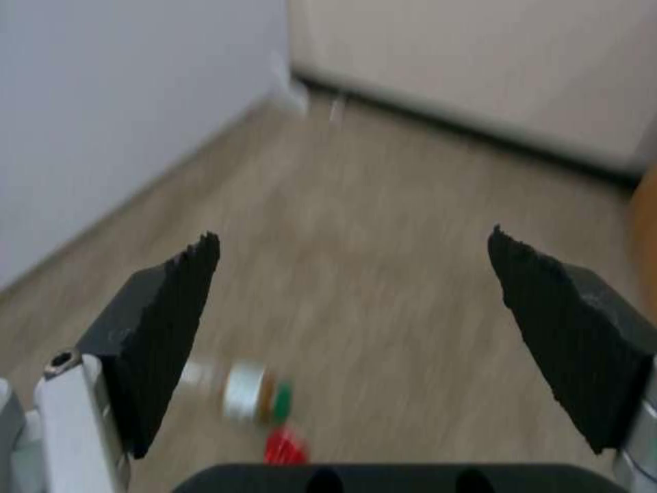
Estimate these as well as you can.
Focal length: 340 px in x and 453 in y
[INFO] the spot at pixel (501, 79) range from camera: 77.5 cm
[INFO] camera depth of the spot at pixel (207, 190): 73.4 cm
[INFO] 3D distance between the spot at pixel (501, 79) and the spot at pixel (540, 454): 61.8 cm
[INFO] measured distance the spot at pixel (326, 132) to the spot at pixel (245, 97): 22.9 cm
